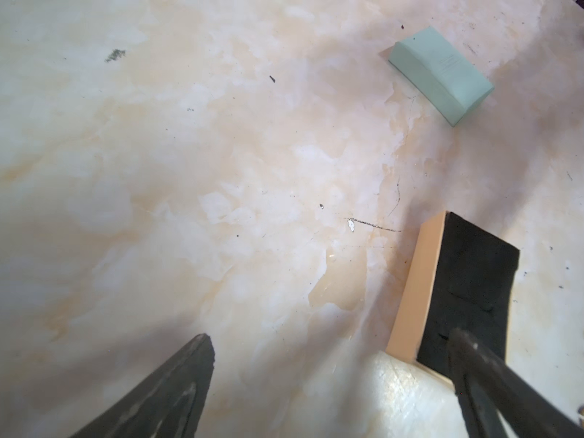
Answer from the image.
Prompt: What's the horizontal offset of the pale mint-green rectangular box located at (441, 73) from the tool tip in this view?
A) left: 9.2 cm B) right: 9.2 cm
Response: B

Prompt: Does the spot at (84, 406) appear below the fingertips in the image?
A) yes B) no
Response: A

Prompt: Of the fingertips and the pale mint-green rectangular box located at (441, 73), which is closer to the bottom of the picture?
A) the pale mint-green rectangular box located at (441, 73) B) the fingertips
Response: B

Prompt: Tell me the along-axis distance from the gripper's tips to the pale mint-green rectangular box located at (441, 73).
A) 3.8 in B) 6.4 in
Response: B

